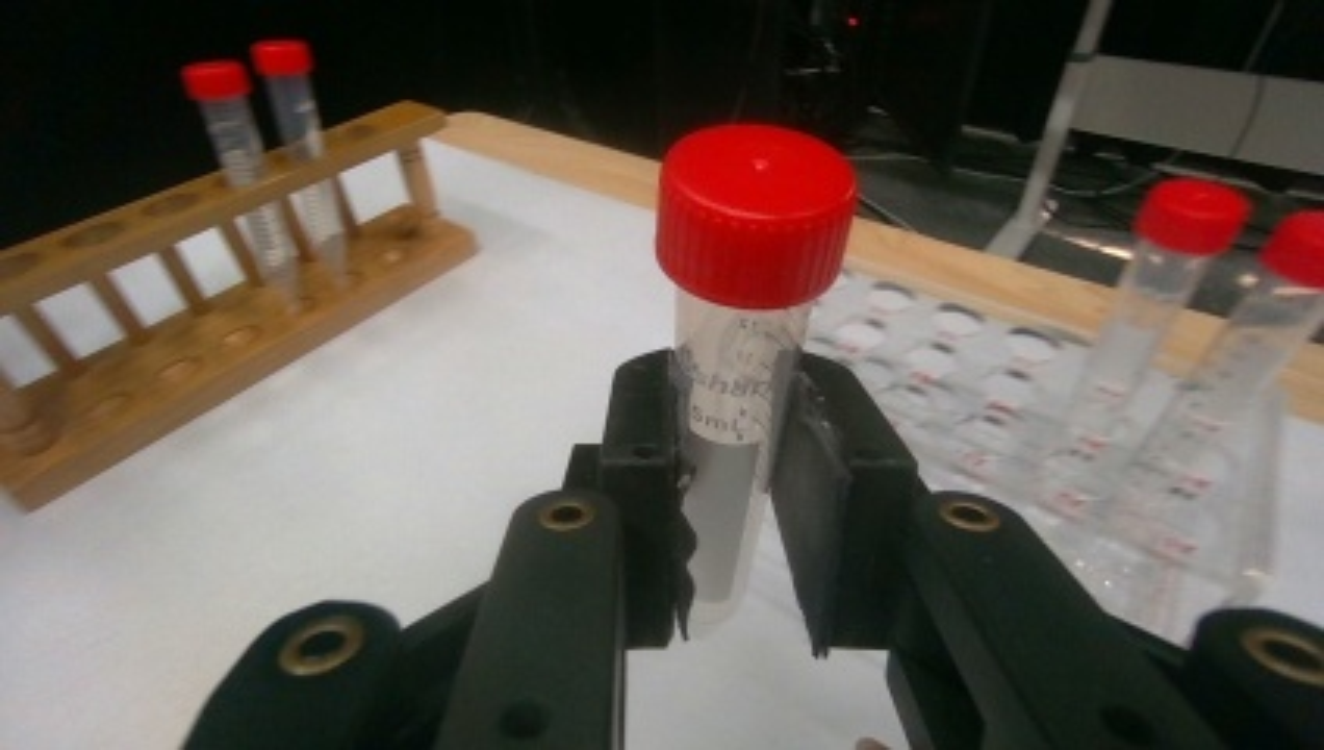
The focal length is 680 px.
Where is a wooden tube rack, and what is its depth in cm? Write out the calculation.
Location: (123, 395)
Edge pixels: (163, 196), (264, 372)
Size in the image = √((264 - 163)² + (372 - 196)²) = 203 px
Actual size ≈ 8.7 cm
Depth = focal length · actual size / size in the image = 680 · 8.7 / 203 = 29.1 cm
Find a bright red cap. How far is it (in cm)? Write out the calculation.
Location: (1294, 248)
Edge pixels: (1291, 217), (1291, 279)
Size in the image = 279 - 217 = 62 px
Actual size ≈ 1.5 cm
Depth = focal length · actual size / size in the image = 680 · 1.5 / 62 = 16.5 cm
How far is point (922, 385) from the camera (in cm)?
20.8
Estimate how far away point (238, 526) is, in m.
0.26
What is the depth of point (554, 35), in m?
1.48
